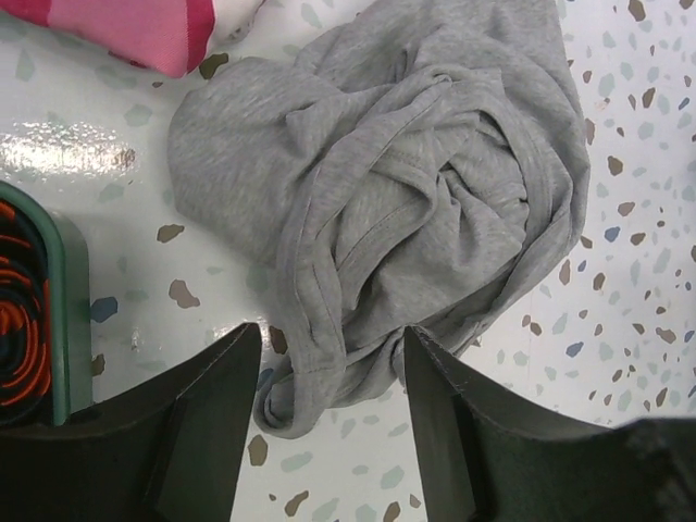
Input: What's the distance from my viewpoint to the spot at x=211, y=358 (centimetres)? Roughly is fine.
Output: 11 centimetres.
Input: What's the 3D distance the spot at x=451, y=444 to the spot at x=536, y=88 (centimetres)? Roughly is fine.
Output: 24 centimetres.
Input: The spot at x=35, y=315 vs the spot at x=464, y=127: is the first one farther from the camera? Reply YES or NO.
Output: NO.
